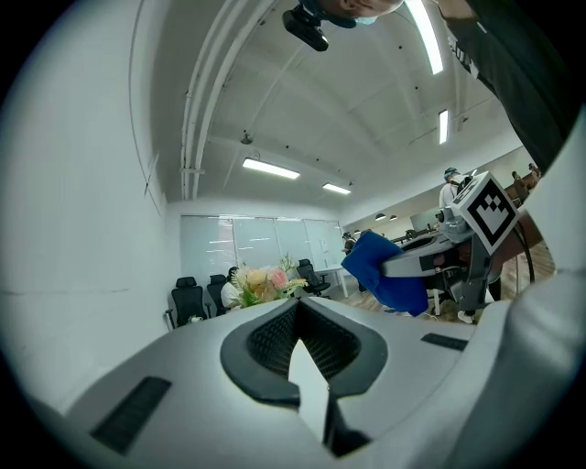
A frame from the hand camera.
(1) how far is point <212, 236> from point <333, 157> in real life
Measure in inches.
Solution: Measured in 3D, the distance from point <333, 157> to point <212, 236> is 142.5 inches.
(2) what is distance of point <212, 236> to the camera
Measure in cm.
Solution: The camera sees point <212, 236> at a depth of 247.6 centimetres.
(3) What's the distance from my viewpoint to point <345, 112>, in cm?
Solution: Point <345, 112> lies at roughly 222.0 centimetres from the camera.
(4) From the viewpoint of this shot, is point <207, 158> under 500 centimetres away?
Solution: Yes
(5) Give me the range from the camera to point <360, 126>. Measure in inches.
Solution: Looking through the camera, point <360, 126> is about 102.5 inches away.
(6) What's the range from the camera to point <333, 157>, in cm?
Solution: From where the picture was taken, point <333, 157> is about 352.8 centimetres away.
